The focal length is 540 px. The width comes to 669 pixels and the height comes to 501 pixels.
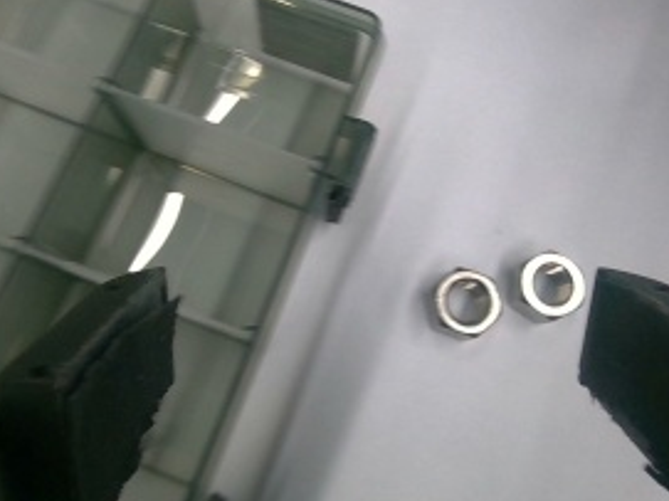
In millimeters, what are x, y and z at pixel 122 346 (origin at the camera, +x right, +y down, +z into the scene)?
(-31, 14, 77)

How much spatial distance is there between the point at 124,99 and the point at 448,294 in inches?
4.59

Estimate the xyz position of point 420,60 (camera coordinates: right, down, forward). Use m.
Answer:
(0.032, -0.071, 0.201)

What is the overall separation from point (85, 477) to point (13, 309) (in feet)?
0.30

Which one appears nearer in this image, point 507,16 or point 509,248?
point 509,248

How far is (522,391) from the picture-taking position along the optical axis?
0.579ft

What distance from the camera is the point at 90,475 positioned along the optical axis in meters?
0.07

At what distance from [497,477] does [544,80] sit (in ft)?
0.47

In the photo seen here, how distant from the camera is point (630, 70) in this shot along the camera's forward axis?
207mm

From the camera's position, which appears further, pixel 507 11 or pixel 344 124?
pixel 507 11

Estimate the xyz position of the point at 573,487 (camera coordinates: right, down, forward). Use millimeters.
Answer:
(78, 77, 171)

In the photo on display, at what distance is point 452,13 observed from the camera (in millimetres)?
207

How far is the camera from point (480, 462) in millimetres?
170

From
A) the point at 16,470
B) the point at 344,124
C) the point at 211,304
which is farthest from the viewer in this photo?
the point at 211,304

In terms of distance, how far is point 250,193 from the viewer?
18.4cm

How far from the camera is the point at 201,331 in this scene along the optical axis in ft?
0.57

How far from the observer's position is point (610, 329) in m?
0.09

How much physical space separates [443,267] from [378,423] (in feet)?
0.18

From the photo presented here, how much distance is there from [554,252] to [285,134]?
103 millimetres

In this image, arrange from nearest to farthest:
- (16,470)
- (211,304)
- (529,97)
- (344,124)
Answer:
1. (16,470)
2. (344,124)
3. (211,304)
4. (529,97)

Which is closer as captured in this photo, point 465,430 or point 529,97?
point 465,430

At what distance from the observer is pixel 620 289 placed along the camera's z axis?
0.278 feet

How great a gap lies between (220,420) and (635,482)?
138 mm
